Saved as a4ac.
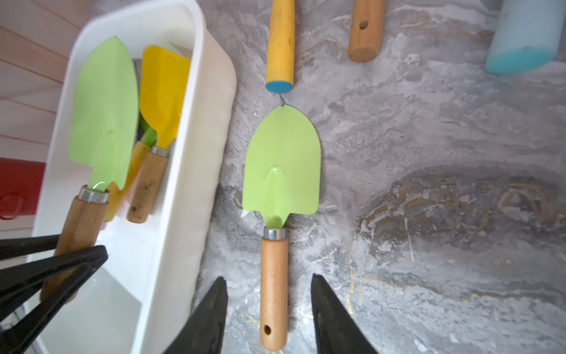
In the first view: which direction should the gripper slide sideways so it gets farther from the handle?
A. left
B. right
A
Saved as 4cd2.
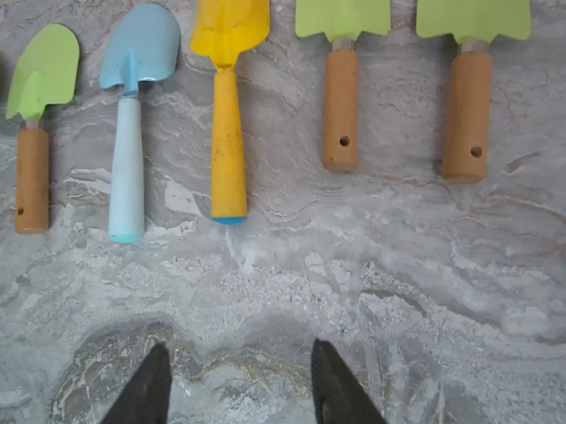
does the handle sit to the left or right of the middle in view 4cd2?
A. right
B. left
B
